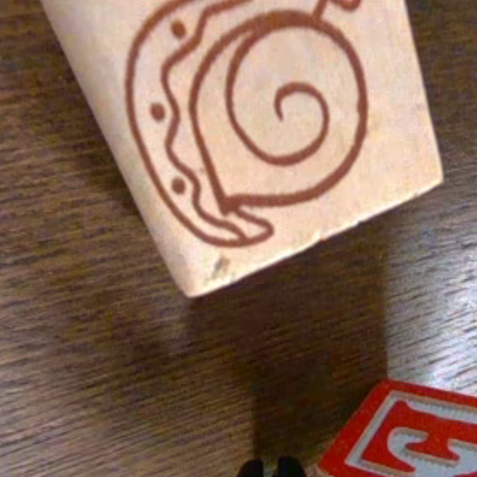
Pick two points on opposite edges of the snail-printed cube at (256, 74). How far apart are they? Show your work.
Physical size ≈ 3.0 cm
Edge pixels: (109, 142), (405, 7)
Size in pixels = sqrt((405 - 109)^2 + (142 - 7)^2) = 325 px
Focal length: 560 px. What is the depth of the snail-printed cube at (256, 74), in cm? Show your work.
Distance from the camera = focal length * physical size / size in pixels = 560 * 3.0 / 325 = 5.2 cm
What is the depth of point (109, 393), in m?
0.088
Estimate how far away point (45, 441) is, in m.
0.087
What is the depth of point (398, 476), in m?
0.079
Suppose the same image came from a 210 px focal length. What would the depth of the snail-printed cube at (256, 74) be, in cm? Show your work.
Distance from the camera = focal length * physical size / size in pixels = 210 * 3.0 / 325 = 1.9 cm
